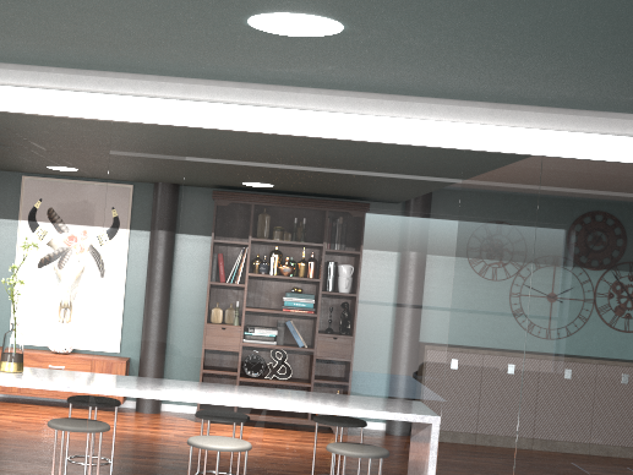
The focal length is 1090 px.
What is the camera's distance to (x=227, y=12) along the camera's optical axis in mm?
2737

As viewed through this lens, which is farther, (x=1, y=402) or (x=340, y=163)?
(x=1, y=402)

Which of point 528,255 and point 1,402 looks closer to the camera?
point 528,255

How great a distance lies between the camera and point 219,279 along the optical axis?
389cm

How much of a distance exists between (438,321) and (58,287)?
20.6 ft

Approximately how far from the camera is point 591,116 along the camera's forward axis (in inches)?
154

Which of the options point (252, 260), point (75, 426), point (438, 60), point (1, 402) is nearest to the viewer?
point (438, 60)

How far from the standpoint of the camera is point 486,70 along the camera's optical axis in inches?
129

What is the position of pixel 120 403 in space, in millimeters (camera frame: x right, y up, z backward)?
(-707, -600, -3865)

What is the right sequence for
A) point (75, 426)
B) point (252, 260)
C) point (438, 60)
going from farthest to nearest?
point (75, 426)
point (252, 260)
point (438, 60)

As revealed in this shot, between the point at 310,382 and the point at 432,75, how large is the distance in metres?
1.20

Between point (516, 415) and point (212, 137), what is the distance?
148 cm

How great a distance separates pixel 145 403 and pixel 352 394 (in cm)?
75

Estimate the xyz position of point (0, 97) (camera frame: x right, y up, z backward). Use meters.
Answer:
(-1.13, 0.50, -3.83)

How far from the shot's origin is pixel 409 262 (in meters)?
3.94

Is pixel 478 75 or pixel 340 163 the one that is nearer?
pixel 478 75

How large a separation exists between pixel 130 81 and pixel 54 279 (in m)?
6.10

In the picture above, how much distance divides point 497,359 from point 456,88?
100 centimetres

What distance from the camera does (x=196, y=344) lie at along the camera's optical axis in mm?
3877

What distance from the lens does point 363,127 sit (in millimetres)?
3916

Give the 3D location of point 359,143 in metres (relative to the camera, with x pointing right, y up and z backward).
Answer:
(0.15, 0.33, -3.93)

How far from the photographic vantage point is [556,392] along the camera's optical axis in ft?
13.0

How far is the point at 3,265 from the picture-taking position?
377 inches
